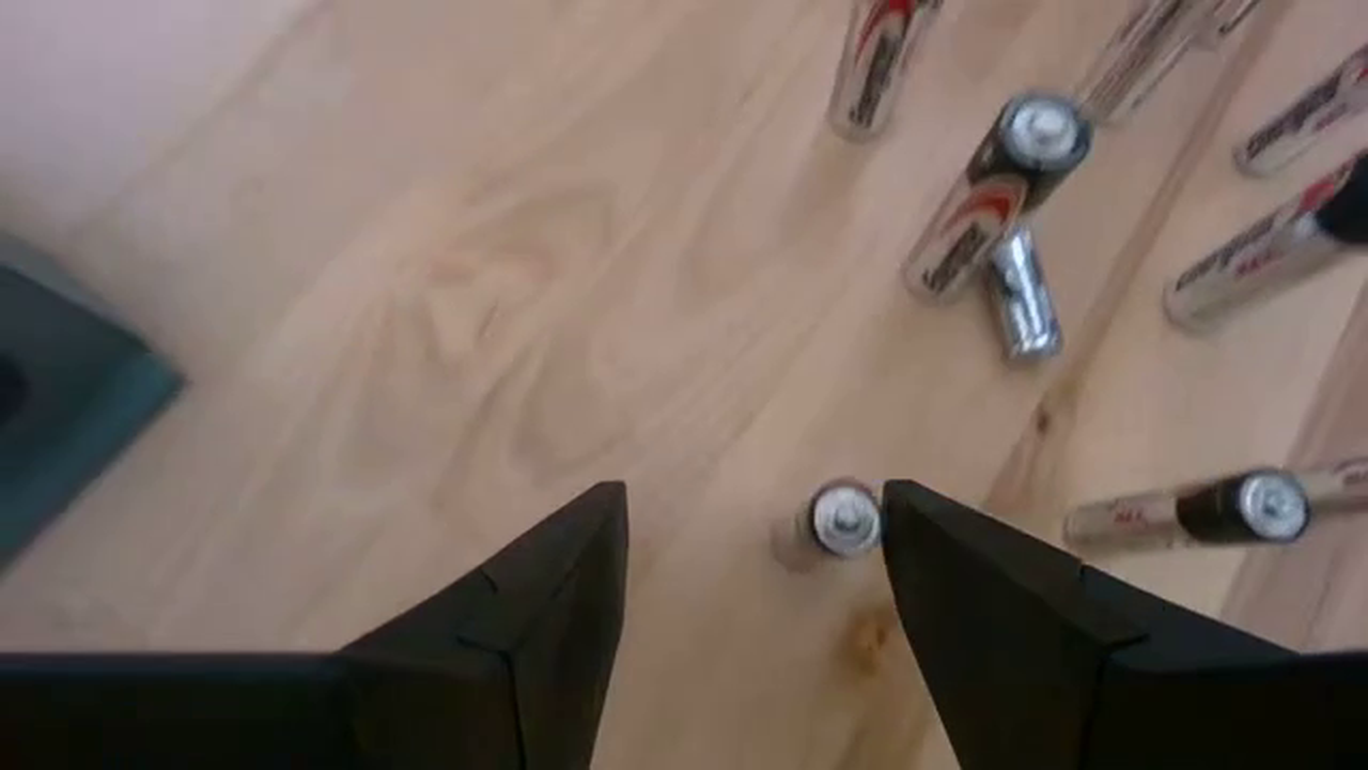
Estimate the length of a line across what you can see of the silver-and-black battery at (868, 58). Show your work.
Actual size ≈ 1.3 cm
Edge pixels: (844, 48), (903, 74)
Apparent size = √((903 - 844)² + (74 - 48)²) = 64 px
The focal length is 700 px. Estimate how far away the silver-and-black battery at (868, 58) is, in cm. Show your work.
Distance from the camera = focal length × actual size / apparent size = 700 × 1.3 / 64 = 14.2 cm
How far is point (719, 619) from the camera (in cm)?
12.9
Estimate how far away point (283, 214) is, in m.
0.149
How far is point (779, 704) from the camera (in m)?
0.125
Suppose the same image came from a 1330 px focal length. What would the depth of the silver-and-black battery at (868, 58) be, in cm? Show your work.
Distance from the camera = focal length × actual size / apparent size = 1330 × 1.3 / 64 = 27.0 cm
